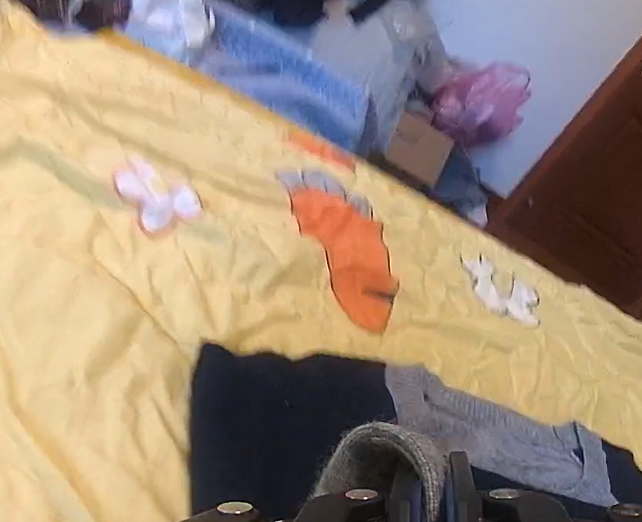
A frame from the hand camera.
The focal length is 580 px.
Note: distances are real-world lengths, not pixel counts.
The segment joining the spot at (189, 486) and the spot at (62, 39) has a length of 44.2cm.
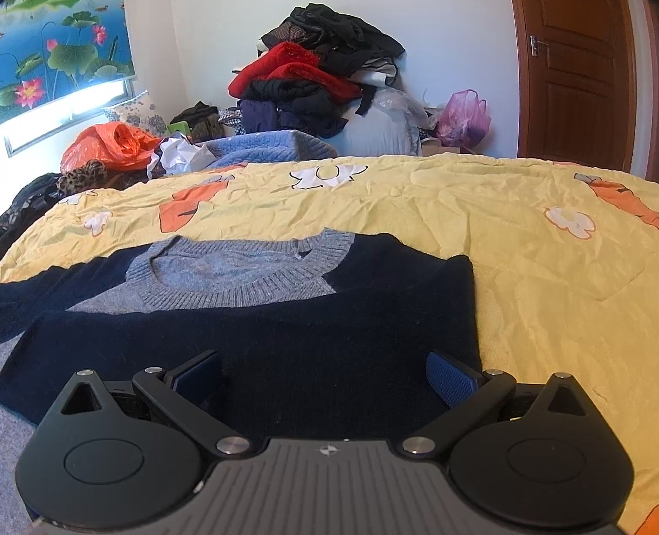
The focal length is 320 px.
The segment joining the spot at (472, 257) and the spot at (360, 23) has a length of 196.2cm.
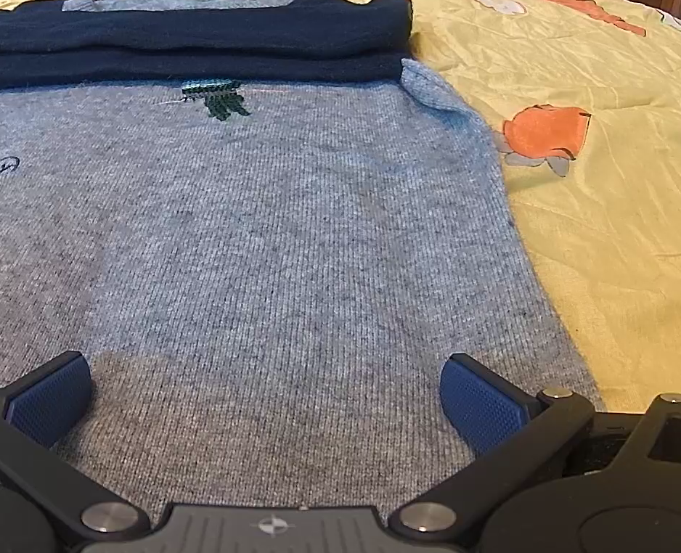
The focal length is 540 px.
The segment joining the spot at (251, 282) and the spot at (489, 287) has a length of 7.8cm.
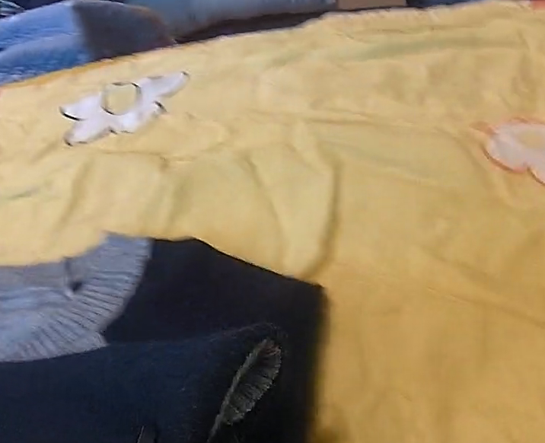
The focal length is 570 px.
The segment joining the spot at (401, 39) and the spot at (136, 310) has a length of 28.9cm.
